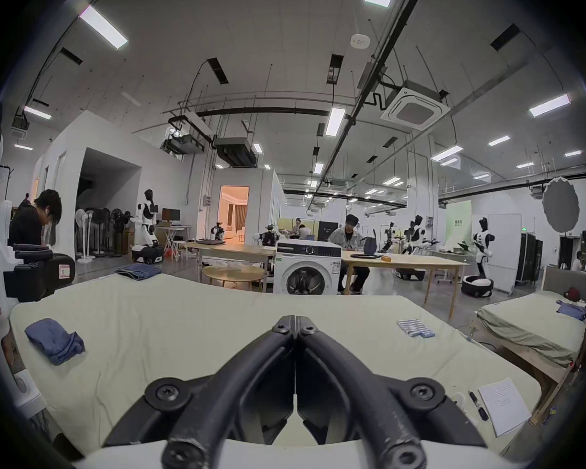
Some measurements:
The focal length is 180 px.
Is the surface at [409, 174] located more distant from the camera compared to the surface at [214, 247]?
yes

the surface at [298, 254] further from lens than the surface at [171, 239]
no

I need to know if the surface at [404, 116] is closer than 6 meters to the camera.
yes

Please tell me the depth of the surface at [191, 153] as seen from the camera. (Unit: meters)
about 5.56 meters

i need the depth for the surface at [407, 256]
(Unit: meters)
about 2.14 meters

How far off is the surface at [298, 254] from the surface at [171, 239]? (Unit: meters)
about 4.03 meters

